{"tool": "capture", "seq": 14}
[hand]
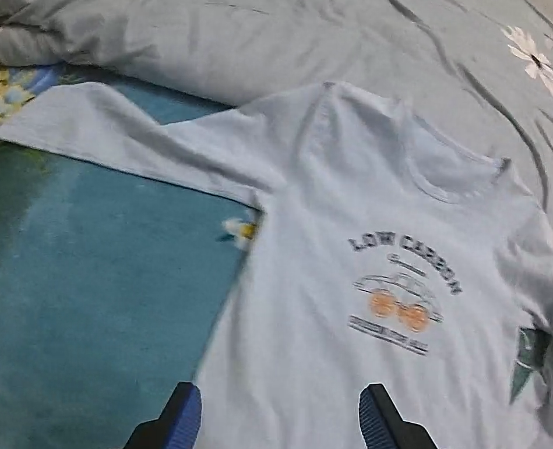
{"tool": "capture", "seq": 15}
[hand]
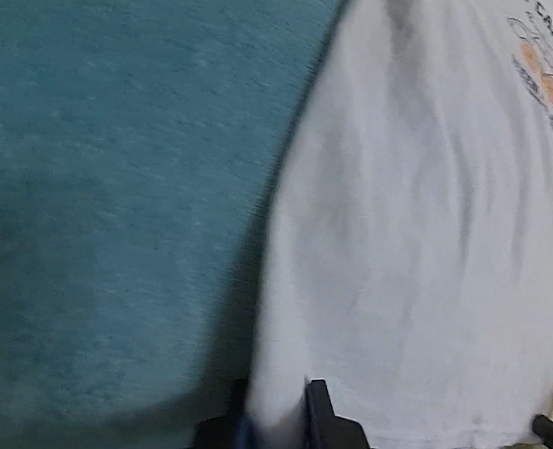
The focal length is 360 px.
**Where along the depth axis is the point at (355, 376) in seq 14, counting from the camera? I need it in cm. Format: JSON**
{"answer_cm": 30.4}

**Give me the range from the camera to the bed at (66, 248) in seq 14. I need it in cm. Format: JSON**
{"answer_cm": 30.3}

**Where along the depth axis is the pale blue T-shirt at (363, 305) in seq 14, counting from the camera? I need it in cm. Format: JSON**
{"answer_cm": 33.2}

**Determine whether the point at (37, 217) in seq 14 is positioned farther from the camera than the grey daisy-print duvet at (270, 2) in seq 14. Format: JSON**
{"answer": false}

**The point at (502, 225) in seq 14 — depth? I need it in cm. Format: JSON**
{"answer_cm": 39.5}

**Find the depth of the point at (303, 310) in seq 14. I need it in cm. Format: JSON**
{"answer_cm": 32.0}

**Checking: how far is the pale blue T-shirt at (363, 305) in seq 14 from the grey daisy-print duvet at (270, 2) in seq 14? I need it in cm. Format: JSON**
{"answer_cm": 39.3}

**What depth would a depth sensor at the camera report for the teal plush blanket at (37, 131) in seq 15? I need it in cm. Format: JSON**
{"answer_cm": 8.3}

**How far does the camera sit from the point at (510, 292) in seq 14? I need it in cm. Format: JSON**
{"answer_cm": 36.7}

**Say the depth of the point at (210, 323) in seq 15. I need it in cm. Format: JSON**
{"answer_cm": 10.9}

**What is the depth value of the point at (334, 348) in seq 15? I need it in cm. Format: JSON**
{"answer_cm": 11.6}

